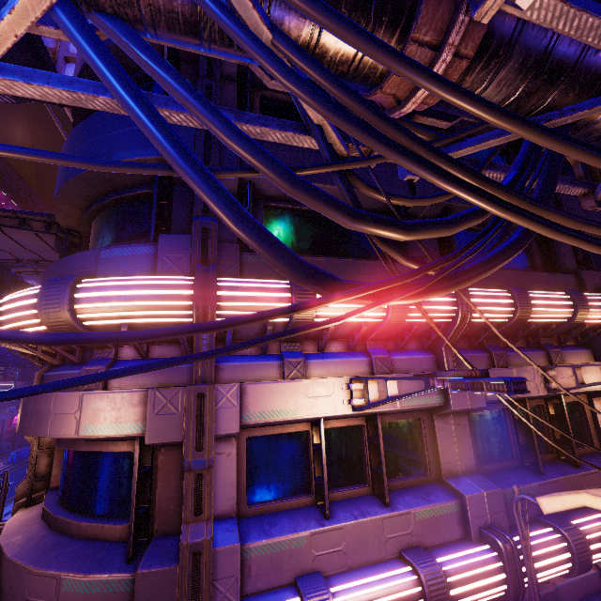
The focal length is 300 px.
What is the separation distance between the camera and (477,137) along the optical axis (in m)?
3.87

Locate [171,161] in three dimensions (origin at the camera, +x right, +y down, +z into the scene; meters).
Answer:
(-0.98, -1.06, 2.28)

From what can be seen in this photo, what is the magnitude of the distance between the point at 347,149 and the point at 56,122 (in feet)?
39.6

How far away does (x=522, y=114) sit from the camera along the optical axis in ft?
12.6

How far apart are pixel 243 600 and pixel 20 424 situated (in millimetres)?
4695

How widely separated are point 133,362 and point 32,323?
62.6 inches

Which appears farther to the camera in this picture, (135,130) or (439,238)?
(439,238)

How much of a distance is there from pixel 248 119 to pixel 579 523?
922 centimetres

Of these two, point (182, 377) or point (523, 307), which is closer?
point (182, 377)

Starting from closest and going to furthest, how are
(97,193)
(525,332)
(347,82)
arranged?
(347,82), (97,193), (525,332)

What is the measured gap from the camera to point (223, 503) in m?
4.90

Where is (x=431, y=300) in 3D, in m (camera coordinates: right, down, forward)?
(2.58, 0.01, 5.92)

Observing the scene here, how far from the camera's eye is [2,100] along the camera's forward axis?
27.5 ft

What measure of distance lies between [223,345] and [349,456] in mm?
3333

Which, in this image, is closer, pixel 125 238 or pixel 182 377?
pixel 182 377

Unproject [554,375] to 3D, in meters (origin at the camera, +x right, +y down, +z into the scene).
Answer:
(6.01, 1.77, 7.11)

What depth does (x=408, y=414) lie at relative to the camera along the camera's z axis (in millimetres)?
6359

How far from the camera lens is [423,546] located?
5258 mm

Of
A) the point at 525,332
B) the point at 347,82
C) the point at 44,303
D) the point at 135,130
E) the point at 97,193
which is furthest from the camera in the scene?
the point at 525,332

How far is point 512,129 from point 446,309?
3.89 m

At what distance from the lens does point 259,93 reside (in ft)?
23.9

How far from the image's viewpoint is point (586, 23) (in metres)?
2.72

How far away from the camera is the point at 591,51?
336 centimetres
